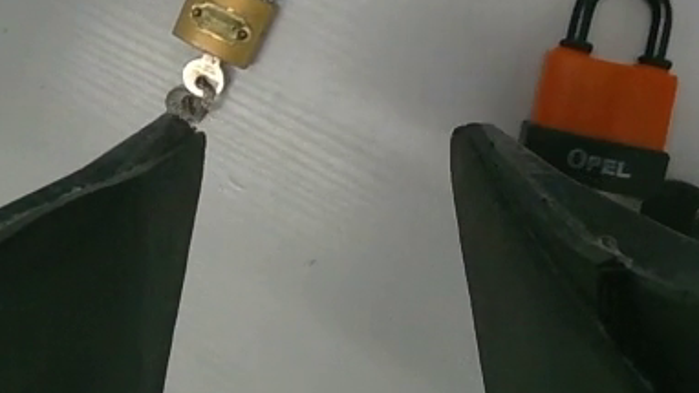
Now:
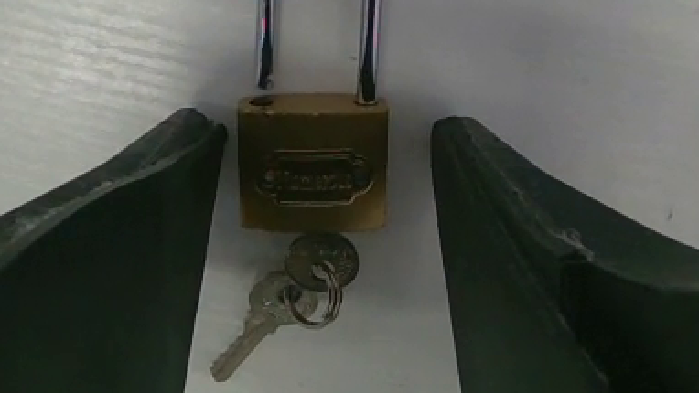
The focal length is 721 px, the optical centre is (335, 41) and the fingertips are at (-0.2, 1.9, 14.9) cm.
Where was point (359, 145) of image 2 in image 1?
[251, 18]
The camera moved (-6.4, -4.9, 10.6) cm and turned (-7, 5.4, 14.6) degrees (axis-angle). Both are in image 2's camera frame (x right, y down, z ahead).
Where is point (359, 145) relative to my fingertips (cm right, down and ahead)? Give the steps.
In image 1: (251, 18)
Lens distortion: small
Without the rotation = (251, 18) rotated by (7, -5.4, -14.6) degrees = (166, -40)
Shift in x = 166 − 359 = -193 px
Pixels from centre = 166 − 335 = -169 px
Depth = (focal length × move right − pixels from centre × move ahead) ÷ shift = (721 × (-6.4) − (-169) × 10.6) ÷ (-193) = (-4614.4 − (-1791.4)) ÷ (-193) = -2823 ÷ (-193) = 14.6 cm
Right of the camera = (x − centre x) × depth ÷ focal length = (359 − 335) × 14.6 ÷ 721 = 0.5 cm
Down from the camera = (y − centre y) × depth ÷ focal length = (145 − 41) × 14.6 ÷ 721 = 2.1 cm
Offset = (right, down, depth) − fingertips = (0.5, 2.1, 14.6) − (-0.2, 1.9, 14.9) = (0.7, 0.2, -0.3) cm
Between the fingers? yes
